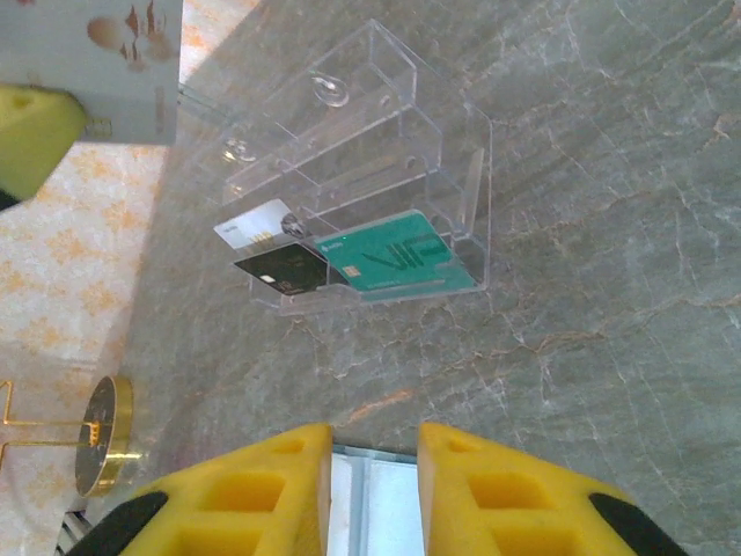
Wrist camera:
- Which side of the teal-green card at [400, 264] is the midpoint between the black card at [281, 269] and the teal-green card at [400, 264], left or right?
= left
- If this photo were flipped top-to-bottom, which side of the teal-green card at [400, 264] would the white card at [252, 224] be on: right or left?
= left
